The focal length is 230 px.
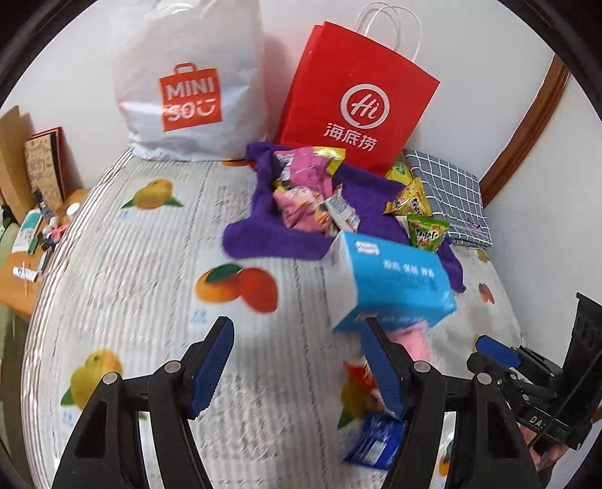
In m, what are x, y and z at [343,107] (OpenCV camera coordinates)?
(0.075, -0.247, 0.306)

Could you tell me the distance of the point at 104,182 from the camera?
0.794ft

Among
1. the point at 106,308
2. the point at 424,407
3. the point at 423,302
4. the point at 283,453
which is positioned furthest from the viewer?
the point at 423,302

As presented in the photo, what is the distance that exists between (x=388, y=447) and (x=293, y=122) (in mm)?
439

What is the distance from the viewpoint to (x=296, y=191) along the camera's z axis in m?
0.26

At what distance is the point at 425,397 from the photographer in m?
0.06

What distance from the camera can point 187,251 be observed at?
0.744 ft

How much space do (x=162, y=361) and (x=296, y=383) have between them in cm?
11.6

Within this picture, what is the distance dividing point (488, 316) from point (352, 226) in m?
0.34

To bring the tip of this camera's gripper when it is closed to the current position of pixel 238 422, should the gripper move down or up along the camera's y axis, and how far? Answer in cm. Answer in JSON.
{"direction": "down", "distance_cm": 9.3}

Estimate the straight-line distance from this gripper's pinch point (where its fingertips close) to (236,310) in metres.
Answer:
0.09

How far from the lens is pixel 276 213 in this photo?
261mm

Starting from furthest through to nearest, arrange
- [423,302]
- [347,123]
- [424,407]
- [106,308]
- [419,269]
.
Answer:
1. [347,123]
2. [419,269]
3. [423,302]
4. [106,308]
5. [424,407]

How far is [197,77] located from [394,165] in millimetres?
416

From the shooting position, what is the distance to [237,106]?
0.26 meters

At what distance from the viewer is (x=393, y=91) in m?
0.28

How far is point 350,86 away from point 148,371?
0.43m

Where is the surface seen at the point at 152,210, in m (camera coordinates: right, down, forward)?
(-0.178, -0.063, 0.243)

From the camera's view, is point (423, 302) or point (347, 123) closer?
point (423, 302)

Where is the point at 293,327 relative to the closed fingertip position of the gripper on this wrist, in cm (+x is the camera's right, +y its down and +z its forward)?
(-0.3, 2.9, 8.4)

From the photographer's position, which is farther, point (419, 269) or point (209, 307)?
point (419, 269)

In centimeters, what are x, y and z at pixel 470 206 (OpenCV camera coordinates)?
(49.9, -15.8, 51.4)

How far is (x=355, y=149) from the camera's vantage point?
372 millimetres

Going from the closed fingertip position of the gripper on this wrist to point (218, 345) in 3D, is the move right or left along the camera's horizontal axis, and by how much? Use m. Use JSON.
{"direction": "left", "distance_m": 0.034}

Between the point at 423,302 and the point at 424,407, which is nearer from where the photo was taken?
the point at 424,407

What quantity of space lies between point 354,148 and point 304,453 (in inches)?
17.27

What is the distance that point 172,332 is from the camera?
0.17m
